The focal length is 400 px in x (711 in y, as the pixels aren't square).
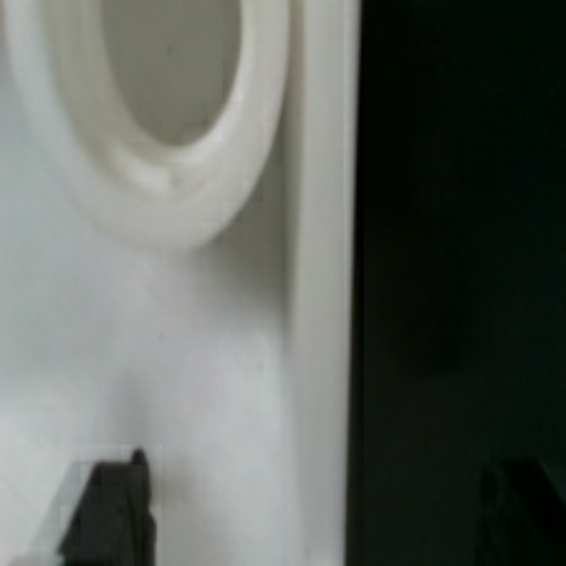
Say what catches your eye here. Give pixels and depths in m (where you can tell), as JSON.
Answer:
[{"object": "black worktop", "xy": [456, 253], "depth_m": 0.092}, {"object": "tray wall", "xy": [317, 279]}]

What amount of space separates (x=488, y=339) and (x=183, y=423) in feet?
0.241

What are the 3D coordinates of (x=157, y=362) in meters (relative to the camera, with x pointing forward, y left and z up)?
(0.086, 0.028, -0.010)

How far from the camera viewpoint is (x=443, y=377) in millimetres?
98

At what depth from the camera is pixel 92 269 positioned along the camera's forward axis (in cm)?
8.1

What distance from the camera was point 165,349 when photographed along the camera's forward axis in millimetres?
85

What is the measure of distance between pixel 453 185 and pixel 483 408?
1.38 inches

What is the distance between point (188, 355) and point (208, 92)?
0.103ft

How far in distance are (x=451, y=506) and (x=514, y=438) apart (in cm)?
1.9

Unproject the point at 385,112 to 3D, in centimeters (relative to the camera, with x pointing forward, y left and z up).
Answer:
(8.4, -2.1, 2.0)

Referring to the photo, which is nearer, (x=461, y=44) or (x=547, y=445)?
(x=461, y=44)

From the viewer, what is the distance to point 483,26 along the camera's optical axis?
0.083 meters

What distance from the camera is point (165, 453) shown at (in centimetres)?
8.9

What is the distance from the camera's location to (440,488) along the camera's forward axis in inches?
4.12

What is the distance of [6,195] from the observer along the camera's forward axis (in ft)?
0.243

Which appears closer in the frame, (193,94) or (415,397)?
(193,94)

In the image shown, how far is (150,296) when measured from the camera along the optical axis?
0.272ft
